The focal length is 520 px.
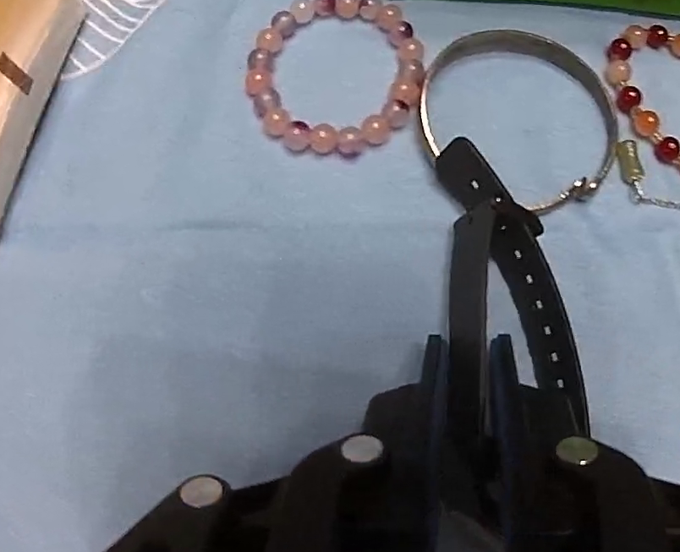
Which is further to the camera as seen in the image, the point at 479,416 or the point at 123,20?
the point at 123,20

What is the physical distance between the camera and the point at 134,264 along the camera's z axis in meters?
0.141

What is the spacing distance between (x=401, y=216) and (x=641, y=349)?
0.249 ft

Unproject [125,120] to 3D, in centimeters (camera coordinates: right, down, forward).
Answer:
(-7.0, -4.6, 15.1)

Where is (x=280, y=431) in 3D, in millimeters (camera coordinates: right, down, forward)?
(-17, 40, 129)

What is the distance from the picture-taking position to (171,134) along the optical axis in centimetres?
14.8

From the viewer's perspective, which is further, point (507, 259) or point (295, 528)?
point (507, 259)

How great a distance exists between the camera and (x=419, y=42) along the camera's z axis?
0.145m

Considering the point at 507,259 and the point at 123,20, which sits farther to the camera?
the point at 123,20

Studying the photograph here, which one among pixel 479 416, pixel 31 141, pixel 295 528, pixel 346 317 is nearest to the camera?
pixel 295 528

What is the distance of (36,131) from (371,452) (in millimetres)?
153

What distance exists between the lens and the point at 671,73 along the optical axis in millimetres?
139

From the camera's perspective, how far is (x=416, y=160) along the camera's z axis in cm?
14.0

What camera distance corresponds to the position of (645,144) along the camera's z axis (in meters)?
0.136

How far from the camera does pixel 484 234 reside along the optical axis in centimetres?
12.4

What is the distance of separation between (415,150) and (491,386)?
71 mm

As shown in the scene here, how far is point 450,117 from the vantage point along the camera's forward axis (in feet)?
0.465

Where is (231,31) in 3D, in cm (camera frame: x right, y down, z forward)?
(-3.9, -7.7, 15.4)

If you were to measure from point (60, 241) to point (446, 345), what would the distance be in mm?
118

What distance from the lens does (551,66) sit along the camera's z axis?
0.142m

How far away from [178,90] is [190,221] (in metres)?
0.044

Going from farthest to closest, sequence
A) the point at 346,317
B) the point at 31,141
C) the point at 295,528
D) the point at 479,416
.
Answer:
the point at 31,141, the point at 346,317, the point at 479,416, the point at 295,528

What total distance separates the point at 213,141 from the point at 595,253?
4.49 inches
